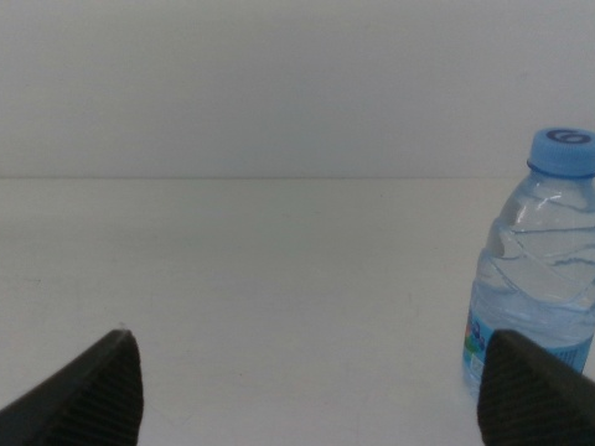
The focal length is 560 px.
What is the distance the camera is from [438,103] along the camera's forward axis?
0.598m

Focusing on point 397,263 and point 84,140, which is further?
point 84,140

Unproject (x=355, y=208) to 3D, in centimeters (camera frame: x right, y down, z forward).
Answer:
(5.8, -1.4, 56.2)

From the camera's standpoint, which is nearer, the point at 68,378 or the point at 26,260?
the point at 68,378

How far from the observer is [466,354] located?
32.3cm

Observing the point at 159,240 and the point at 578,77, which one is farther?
the point at 578,77

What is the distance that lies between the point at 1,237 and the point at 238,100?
270 millimetres

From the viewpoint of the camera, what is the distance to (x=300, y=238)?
1.669 feet

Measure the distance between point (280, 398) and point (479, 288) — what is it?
13.4cm

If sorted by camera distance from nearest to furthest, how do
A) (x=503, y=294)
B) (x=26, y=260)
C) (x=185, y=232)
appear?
1. (x=503, y=294)
2. (x=26, y=260)
3. (x=185, y=232)

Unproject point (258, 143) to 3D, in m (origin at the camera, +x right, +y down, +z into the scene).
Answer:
(-0.044, -0.090, 0.628)

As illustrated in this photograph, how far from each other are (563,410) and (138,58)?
0.577 meters

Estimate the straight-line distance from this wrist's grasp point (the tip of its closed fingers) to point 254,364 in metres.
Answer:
0.254

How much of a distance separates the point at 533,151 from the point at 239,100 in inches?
15.37

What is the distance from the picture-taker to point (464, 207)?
0.570m

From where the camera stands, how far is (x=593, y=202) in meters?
0.267

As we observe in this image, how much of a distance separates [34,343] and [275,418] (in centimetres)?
17.7

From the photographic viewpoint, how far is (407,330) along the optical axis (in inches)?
15.64

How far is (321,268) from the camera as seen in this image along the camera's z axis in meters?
0.466

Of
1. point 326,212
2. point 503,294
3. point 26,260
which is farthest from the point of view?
point 326,212

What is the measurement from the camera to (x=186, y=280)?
446 mm

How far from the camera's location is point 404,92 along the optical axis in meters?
0.594

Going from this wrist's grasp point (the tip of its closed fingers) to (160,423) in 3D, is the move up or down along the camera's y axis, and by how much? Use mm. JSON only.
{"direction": "down", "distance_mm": 83}

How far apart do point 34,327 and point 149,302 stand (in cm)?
8.0

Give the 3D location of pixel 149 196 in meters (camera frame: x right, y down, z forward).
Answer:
(-0.154, -0.028, 0.578)

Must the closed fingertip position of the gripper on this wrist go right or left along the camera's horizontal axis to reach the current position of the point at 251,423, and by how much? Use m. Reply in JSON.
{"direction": "left", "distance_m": 0.030}

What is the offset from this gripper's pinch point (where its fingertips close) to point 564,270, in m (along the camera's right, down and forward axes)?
(0.121, -0.009, 0.148)
